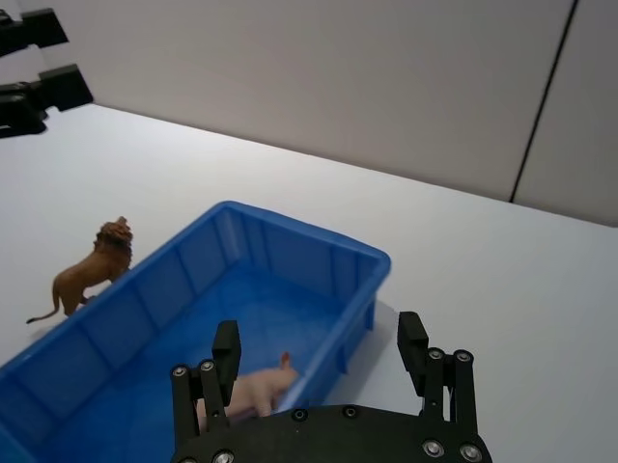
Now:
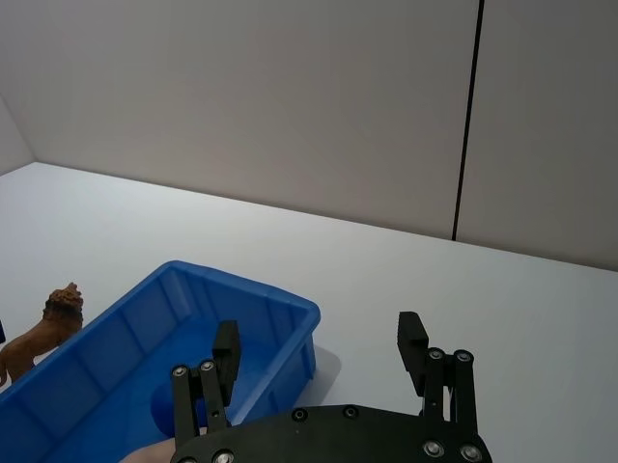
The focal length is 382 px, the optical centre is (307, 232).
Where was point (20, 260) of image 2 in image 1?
[57, 194]
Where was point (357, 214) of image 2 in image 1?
[409, 170]
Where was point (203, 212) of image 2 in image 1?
[243, 158]
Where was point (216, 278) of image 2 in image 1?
[276, 221]
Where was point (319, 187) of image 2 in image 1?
[370, 138]
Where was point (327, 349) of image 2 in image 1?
[385, 303]
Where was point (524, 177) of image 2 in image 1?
[608, 139]
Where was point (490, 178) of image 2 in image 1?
[567, 138]
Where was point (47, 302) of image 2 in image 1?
[99, 234]
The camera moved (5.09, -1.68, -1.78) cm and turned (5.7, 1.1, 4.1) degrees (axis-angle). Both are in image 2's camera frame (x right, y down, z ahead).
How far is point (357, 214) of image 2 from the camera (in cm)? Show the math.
Same point in image 1: (409, 170)
Lens distortion: small
Without the rotation = (409, 170) rotated by (-5.7, -1.1, -4.1) degrees = (397, 202)
Shift in x = 397 - 357 = 40 px
Pixels from centre = 397 - 307 = 90 px
Depth = (focal length × move right - pixels from centre × move ahead) / shift = (382 × 5.09 - 90 × (-1.78)) / 40 = (1944.38 - (-160.2)) / 40 = 2104.58 / 40 = 52.6 cm
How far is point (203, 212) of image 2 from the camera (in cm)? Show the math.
Same point in image 1: (243, 158)
Lens distortion: small
Without the rotation = (243, 158) rotated by (-5.7, -1.1, -4.1) degrees = (233, 202)
Shift in x = 233 - 203 = 30 px
Pixels from centre = 233 - 307 = -74 px
Depth = (focal length × move right - pixels from centre × move ahead) / shift = (382 × 5.09 - (-74) × (-1.78)) / 30 = (1944.38 - 131.72) / 30 = 1812.66 / 30 = 60.4 cm
